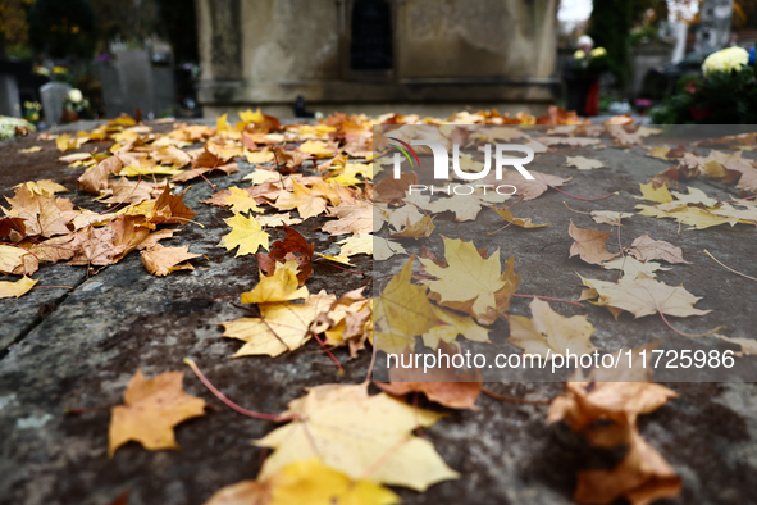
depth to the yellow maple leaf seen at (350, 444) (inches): 12.2
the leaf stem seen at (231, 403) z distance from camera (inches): 13.3
